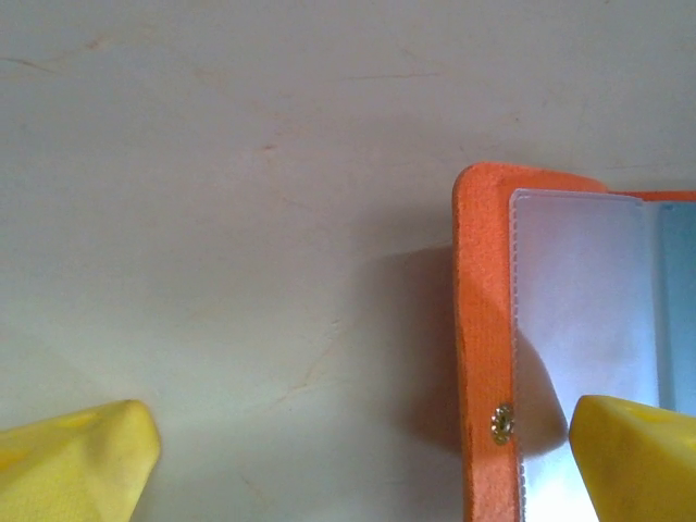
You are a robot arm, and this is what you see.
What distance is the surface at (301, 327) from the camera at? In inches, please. 4.1 in
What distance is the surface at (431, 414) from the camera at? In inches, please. 4.4 in
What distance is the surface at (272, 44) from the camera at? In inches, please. 4.0 in
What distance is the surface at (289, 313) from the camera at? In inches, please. 4.0 in
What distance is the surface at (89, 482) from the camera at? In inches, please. 3.0 in
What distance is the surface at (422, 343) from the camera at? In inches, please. 4.4 in
